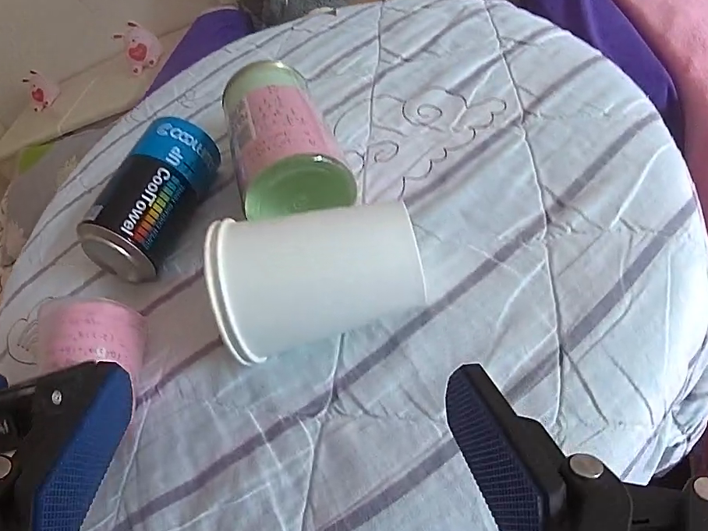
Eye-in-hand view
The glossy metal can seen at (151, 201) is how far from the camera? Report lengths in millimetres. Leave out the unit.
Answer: 310
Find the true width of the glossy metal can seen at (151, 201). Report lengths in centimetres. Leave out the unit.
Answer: 6.4
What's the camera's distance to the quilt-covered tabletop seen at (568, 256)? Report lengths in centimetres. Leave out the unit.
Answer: 21.3
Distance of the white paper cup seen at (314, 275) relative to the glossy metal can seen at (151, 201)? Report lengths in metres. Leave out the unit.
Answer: 0.151
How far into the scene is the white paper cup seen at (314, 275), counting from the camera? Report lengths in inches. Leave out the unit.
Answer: 8.1
